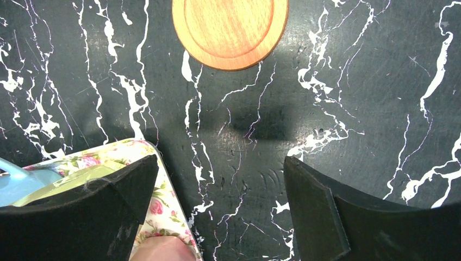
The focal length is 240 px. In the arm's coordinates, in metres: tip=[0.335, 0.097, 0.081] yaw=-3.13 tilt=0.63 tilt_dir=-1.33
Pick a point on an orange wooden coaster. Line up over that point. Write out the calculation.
Orange wooden coaster: at (229, 30)
Going straight down, the gripper lands at: (233, 133)
Error right in the picture: about -0.002 m
Error up in the picture: about 0.086 m
Picture right, in the arm's axes = (cos(yaw), sin(yaw)) = (cos(-3.13), sin(-3.13)) = (-1.000, -0.012)
Picture up, in the arm's axes = (-sin(yaw), cos(yaw)) = (0.012, -1.000)
Move = error right * picture right + error up * picture up = -0.002 * (-1.000, -0.012) + 0.086 * (0.012, -1.000) = (0.003, -0.086) m
Target = tip + move = (0.335, 0.097) + (0.003, -0.086) = (0.338, 0.011) m
Distance to move = sqrt(0.003^2 + (-0.086)^2) = 0.086 m
Already lined up (within 0.02 m)? 0.086 >= 0.02, so no
